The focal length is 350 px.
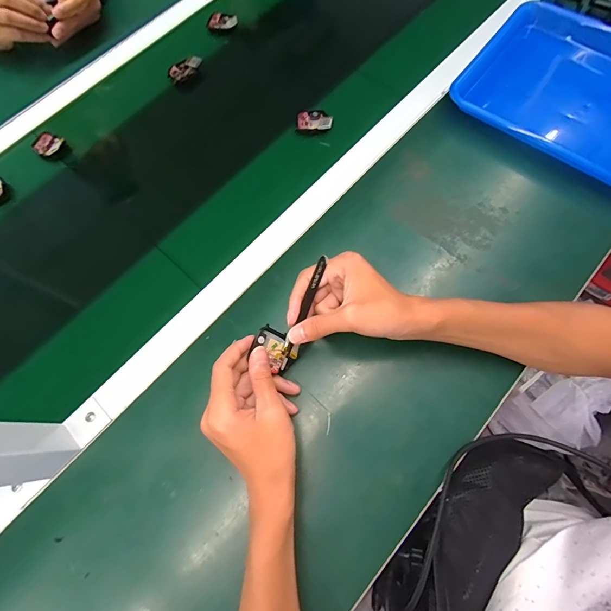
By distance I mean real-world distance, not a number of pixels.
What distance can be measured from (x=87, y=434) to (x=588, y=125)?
0.756 m

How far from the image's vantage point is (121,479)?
36.9 cm

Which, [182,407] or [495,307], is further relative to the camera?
[182,407]

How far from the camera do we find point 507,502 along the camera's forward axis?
0.410 m

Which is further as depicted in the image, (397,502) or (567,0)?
(567,0)

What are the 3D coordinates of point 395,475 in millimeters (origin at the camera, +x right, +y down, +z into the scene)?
(92, 173, 359)

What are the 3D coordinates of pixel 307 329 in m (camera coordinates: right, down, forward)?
(0.002, 0.023, 0.339)

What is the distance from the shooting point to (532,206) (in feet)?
1.470

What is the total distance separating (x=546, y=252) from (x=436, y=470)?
292 millimetres

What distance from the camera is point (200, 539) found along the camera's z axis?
34.5 cm

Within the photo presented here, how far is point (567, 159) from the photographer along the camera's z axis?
460 millimetres

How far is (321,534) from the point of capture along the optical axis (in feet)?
1.116

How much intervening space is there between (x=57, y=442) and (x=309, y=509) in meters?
0.260

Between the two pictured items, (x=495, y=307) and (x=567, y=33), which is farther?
(x=567, y=33)

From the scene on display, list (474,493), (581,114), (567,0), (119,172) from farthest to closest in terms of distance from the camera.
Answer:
1. (119,172)
2. (567,0)
3. (581,114)
4. (474,493)

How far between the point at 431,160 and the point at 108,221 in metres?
1.038

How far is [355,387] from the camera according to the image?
387 mm

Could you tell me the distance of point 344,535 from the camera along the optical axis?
339 millimetres

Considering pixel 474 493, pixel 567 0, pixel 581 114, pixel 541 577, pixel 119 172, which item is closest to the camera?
pixel 541 577

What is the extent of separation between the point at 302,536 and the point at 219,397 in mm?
163

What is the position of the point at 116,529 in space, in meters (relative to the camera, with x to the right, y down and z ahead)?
(-0.189, 0.225, 0.354)

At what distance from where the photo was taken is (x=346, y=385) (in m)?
0.388

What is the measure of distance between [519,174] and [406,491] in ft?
1.413
